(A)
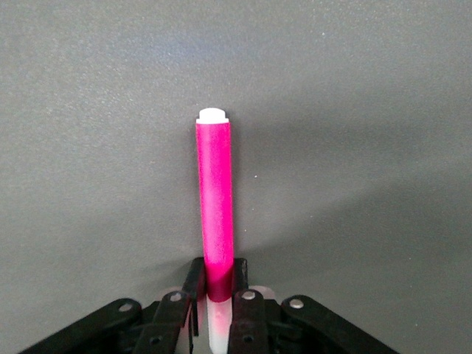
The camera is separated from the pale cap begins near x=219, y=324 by 6.1 inches.
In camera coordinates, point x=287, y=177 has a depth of 5.9 inches.
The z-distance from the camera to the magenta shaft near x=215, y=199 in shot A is 5.2 inches.
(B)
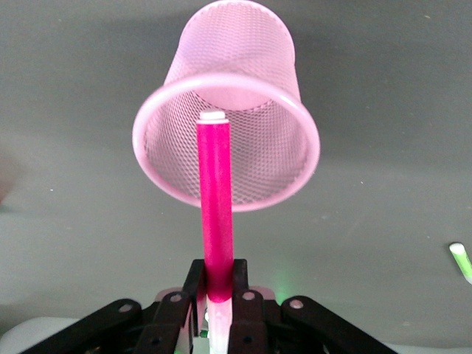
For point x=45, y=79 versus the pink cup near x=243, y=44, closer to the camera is the pink cup near x=243, y=44.
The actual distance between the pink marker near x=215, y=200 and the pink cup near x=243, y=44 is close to 3.0 inches.
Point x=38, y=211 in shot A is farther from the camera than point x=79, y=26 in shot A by 0.8 inches.
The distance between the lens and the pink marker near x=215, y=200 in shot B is 5.0 inches.
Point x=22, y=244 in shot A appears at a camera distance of 6.0 inches.
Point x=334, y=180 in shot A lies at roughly 5.9 inches from the camera.
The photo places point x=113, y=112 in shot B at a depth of 9.5 inches.
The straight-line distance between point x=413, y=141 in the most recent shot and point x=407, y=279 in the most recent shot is 12.7 inches.
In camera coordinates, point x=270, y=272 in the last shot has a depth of 18.7 inches.
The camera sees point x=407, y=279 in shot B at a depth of 18.6 inches.
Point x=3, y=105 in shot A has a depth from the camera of 5.4 inches.
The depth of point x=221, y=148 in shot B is 4.7 inches.
